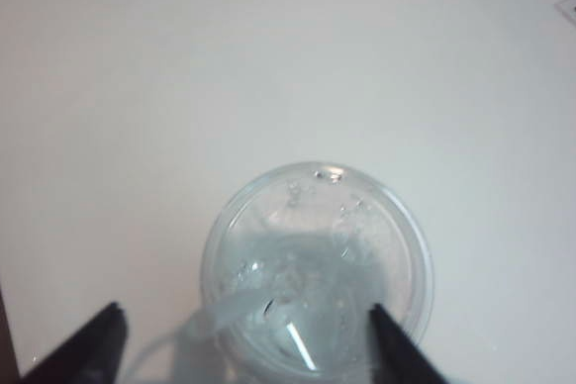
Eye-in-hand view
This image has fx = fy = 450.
What distance is the cup at <316, 271> from the robot's fingertips? Tell me briefly.
Answer: That's about 0.086m.
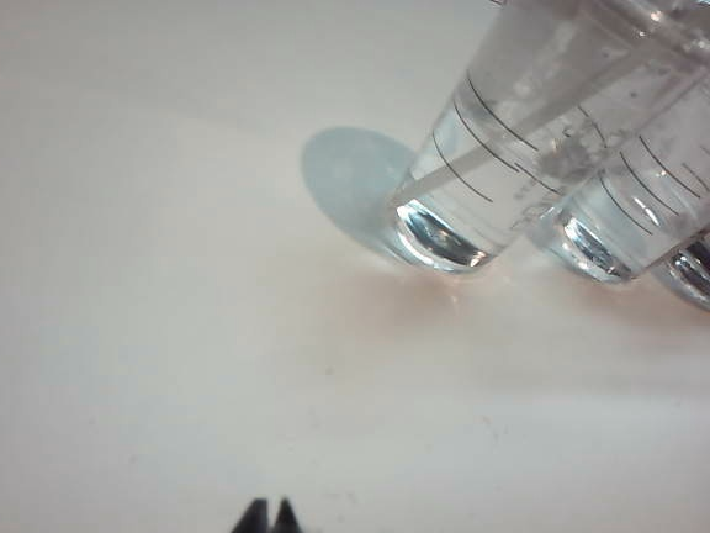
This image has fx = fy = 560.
What distance is the cup at <501, 161> from the robot's fingertips? Tell me briefly.
Answer: That's about 0.198m.
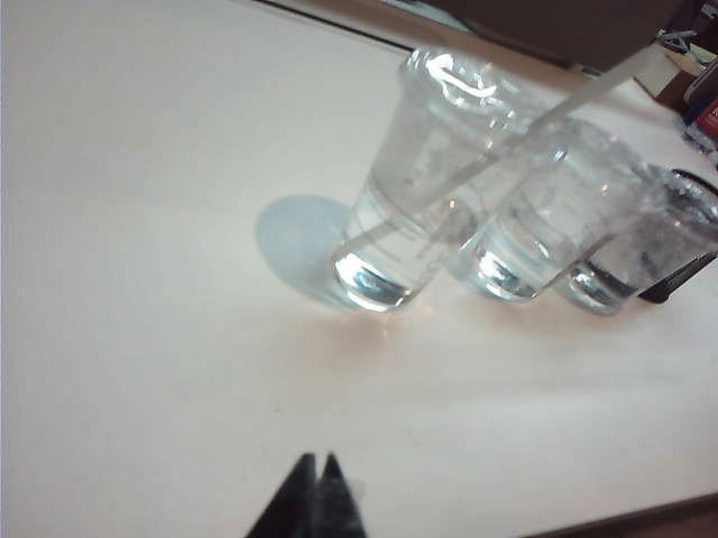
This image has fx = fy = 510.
What distance is the large coffee cup at <432, 189> from the robot's fingertips? Tell me briefly.
Answer: That's about 0.191m.
